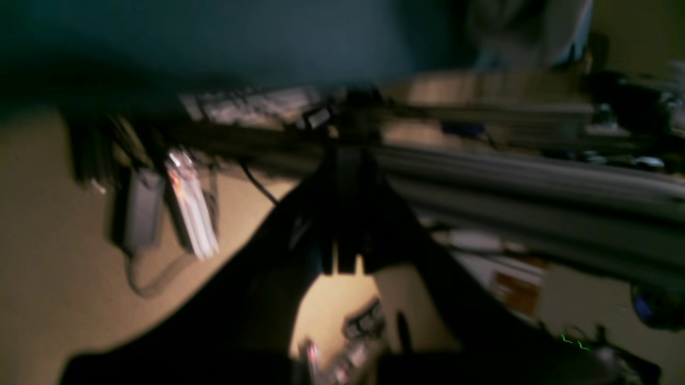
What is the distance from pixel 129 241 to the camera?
27.99 inches

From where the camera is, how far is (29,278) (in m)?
0.59

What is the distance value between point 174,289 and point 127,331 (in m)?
0.14

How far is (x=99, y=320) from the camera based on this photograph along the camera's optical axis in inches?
27.90

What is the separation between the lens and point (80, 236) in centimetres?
64.2

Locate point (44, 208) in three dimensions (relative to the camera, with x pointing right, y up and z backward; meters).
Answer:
(-0.627, -0.026, -0.589)

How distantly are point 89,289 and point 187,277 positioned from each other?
0.746ft

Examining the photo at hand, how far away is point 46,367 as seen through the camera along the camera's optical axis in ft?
2.12

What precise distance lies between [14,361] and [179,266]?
1.179ft

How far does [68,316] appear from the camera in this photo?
25.86 inches

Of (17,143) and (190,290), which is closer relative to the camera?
(17,143)

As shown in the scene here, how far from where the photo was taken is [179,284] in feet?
2.77

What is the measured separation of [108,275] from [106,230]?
119 mm

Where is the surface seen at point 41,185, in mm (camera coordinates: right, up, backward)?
(-624, 20, -580)

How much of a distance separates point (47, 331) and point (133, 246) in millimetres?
239

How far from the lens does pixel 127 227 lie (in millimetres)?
694

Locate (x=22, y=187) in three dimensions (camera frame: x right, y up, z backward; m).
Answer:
(-0.641, 0.016, -0.559)

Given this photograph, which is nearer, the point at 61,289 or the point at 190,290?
the point at 61,289

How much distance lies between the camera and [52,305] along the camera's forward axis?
0.63 m

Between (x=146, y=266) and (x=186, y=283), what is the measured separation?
133 millimetres
